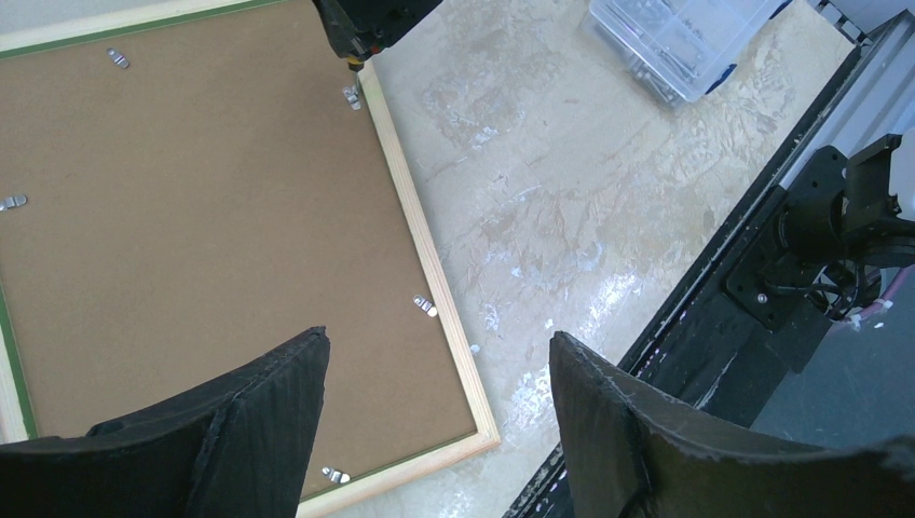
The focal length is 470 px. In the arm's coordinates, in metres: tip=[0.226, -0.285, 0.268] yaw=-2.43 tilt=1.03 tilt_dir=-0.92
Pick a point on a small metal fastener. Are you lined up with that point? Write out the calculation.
Small metal fastener: at (338, 477)
Where the gripper would land if lowered straight down: (420, 345)
Offset right in the image ≈ -0.062 m
Offset up in the image ≈ -0.102 m
Image right, in the arm's axes = (cos(yaw), sin(yaw)) = (cos(-2.43), sin(-2.43)) = (-0.757, -0.653)
Image up, in the arm's axes = (-sin(yaw), cos(yaw)) = (0.653, -0.757)
Move = offset right * image right + offset up * image up = -0.062 * (-0.757, -0.653) + (-0.102) * (0.653, -0.757) = (-0.020, 0.118) m
Goal = tip + move = (0.226, -0.285) + (-0.020, 0.118) = (0.206, -0.167) m
Length of the move = sqrt((-0.020)^2 + 0.118^2) = 0.120 m
Lined up (within 0.02 m)? 0.120 >= 0.02, so no
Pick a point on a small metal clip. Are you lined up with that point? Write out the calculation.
Small metal clip: at (351, 92)
Where the gripper would land if lowered straight down: (420, 345)
Offset right in the image ≈ -0.066 m
Offset up in the image ≈ 0.217 m
Image right, in the arm's axes = (cos(yaw), sin(yaw)) = (cos(-2.43), sin(-2.43)) = (-0.757, -0.653)
Image up, in the arm's axes = (-sin(yaw), cos(yaw)) = (0.653, -0.757)
Move = offset right * image right + offset up * image up = -0.066 * (-0.757, -0.653) + 0.217 * (0.653, -0.757) = (0.192, -0.121) m
Goal = tip + move = (0.226, -0.285) + (0.192, -0.121) = (0.418, -0.406) m
Length of the move = sqrt(0.192^2 + (-0.121)^2) = 0.227 m
Lined up (within 0.02 m)? 0.227 >= 0.02, so no
